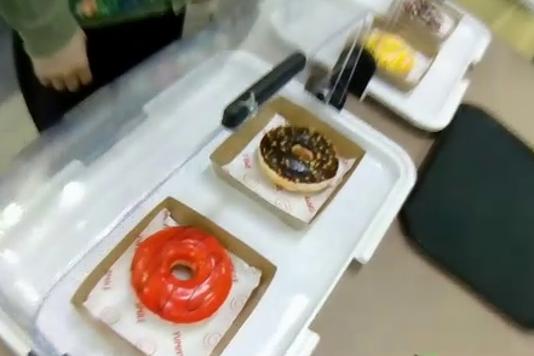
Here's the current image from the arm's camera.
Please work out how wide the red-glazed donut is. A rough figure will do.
9 cm.
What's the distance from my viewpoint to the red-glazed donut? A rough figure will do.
37 cm.
